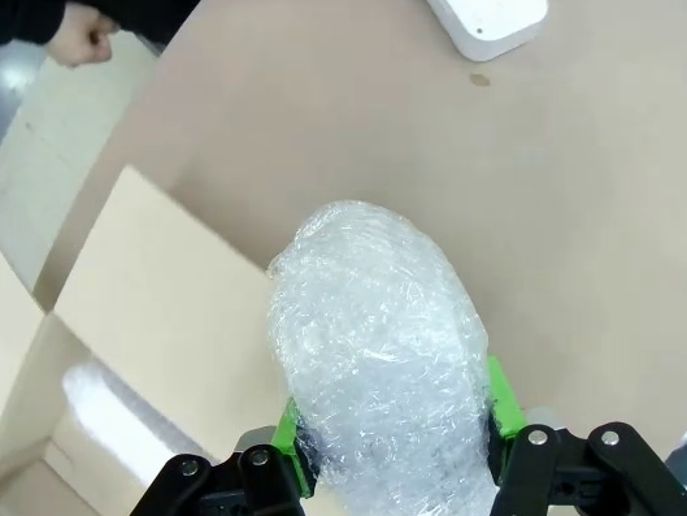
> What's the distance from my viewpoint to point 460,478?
~123 mm
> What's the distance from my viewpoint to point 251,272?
~259 mm
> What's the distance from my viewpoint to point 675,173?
~328 mm
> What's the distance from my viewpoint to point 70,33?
~440 mm
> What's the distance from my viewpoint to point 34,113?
~1362 mm
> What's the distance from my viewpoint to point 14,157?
~1383 mm
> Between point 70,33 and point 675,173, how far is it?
~643 mm
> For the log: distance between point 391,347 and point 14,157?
~1788 mm
